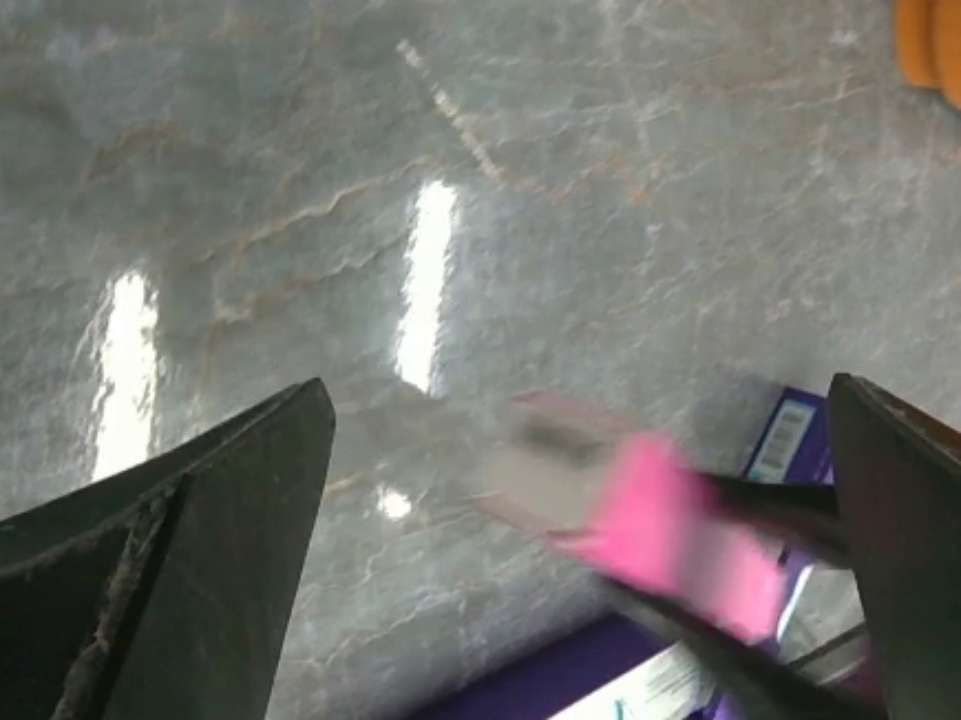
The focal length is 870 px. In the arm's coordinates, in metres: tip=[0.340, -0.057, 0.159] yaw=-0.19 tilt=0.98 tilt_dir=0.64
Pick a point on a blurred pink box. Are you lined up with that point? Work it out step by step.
Blurred pink box: at (646, 520)
Going straight down, the gripper lands at: (221, 274)
Offset right in the image ≈ 0.058 m
Offset up in the image ≈ -0.057 m
Image right, in the arm's axes = (cos(yaw), sin(yaw)) = (cos(-0.19), sin(-0.19)) = (0.982, -0.189)
Image up, in the arm's axes = (-sin(yaw), cos(yaw)) = (0.189, 0.982)
Move = offset right * image right + offset up * image up = 0.058 * (0.982, -0.189) + (-0.057) * (0.189, 0.982) = (0.046, -0.067) m
Goal = tip + move = (0.340, -0.057) + (0.046, -0.067) = (0.386, -0.124) m
Distance to move = sqrt(0.046^2 + (-0.067)^2) = 0.081 m
Lined up (within 0.02 m)? 0.081 >= 0.02, so no
